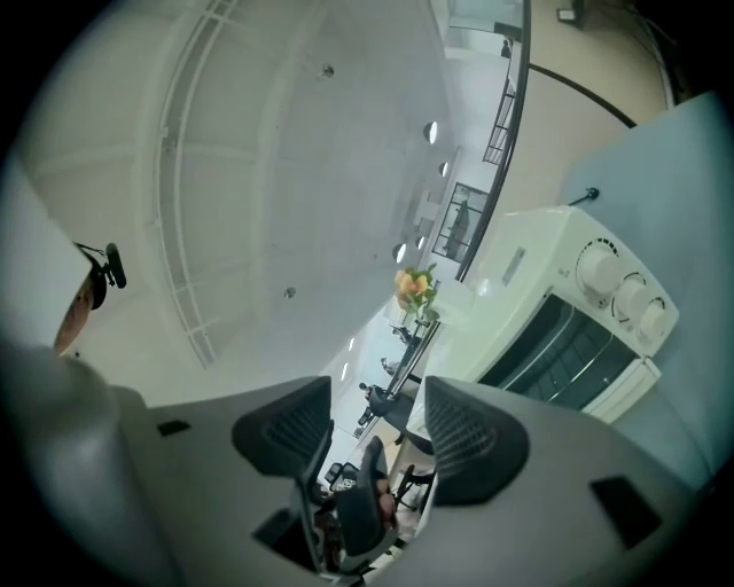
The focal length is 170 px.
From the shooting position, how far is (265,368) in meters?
2.34

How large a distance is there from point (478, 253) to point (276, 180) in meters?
2.78

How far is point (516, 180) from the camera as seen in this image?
486 mm

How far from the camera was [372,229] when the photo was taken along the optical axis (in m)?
4.86

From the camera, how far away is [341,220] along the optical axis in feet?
12.12

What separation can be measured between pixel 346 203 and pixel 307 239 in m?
1.26

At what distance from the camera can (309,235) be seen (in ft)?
10.26

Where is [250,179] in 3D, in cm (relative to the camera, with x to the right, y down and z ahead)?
(-161.9, -148.6, 175.3)

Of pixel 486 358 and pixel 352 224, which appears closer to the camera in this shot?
pixel 486 358

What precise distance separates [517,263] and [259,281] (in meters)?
3.17

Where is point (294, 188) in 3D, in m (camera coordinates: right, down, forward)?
(-1.278, -1.670, 2.398)

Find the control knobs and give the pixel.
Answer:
[625, 291]

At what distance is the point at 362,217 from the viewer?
4.26m

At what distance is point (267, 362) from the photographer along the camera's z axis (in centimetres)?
241.8

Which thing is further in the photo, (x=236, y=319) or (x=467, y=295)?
(x=236, y=319)

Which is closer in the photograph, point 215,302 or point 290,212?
point 215,302

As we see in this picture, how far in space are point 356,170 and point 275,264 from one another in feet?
8.54

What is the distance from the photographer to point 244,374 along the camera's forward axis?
2116 mm
